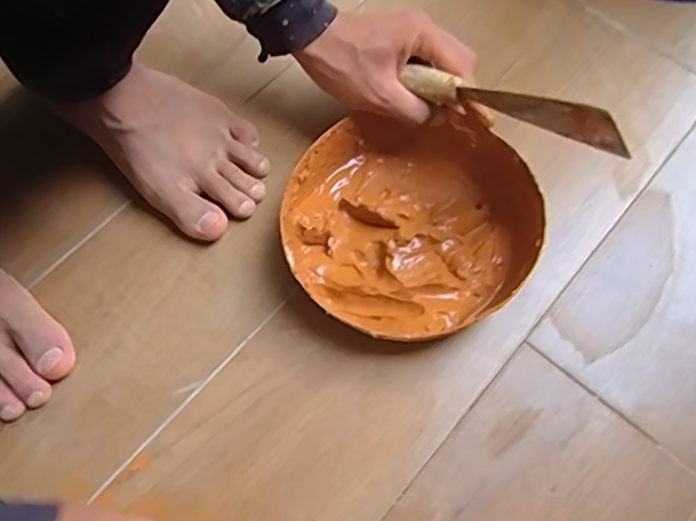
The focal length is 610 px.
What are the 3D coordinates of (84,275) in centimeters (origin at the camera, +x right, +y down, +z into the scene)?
(-19.9, 1.2, 45.7)

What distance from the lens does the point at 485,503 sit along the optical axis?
0.40 m

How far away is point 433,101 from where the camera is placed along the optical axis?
447 mm

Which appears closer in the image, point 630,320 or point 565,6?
point 630,320

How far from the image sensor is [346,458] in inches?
15.93

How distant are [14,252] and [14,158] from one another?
8.7cm

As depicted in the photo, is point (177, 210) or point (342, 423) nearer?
point (342, 423)

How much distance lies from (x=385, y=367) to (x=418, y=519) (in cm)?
10.1

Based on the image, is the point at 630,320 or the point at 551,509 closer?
the point at 551,509

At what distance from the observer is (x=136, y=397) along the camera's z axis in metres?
0.42

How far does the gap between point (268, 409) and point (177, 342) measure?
0.274ft

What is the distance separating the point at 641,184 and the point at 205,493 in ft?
1.35

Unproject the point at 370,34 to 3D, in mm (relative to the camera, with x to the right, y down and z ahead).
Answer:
(16, -161, 433)

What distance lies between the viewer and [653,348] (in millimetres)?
440

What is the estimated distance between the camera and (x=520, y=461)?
1.342ft

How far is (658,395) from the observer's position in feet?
1.40

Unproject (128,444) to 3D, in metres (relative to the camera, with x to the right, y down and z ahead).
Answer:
(-0.148, 0.124, 0.407)

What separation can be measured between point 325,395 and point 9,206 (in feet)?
0.94

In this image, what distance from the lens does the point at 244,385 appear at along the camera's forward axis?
1.393ft

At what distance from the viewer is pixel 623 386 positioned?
1.411 ft

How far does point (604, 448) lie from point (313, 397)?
0.662 feet

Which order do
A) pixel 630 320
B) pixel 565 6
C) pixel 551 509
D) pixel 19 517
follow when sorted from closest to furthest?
pixel 19 517 < pixel 551 509 < pixel 630 320 < pixel 565 6

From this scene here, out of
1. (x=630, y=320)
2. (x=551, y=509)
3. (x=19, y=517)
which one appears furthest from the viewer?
(x=630, y=320)
